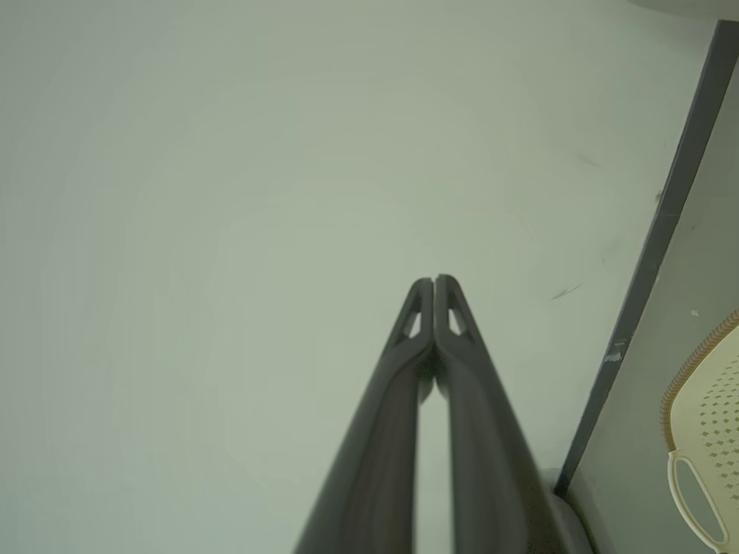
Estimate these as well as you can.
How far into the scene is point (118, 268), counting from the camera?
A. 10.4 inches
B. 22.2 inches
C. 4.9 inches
B
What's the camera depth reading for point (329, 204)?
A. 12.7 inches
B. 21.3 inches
B
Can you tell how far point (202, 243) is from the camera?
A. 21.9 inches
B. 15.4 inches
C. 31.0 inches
A
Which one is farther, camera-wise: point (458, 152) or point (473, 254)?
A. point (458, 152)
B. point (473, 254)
B
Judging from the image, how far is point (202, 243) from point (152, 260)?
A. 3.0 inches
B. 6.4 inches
A
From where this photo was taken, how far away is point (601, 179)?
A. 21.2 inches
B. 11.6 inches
A
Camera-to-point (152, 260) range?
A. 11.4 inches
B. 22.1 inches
B
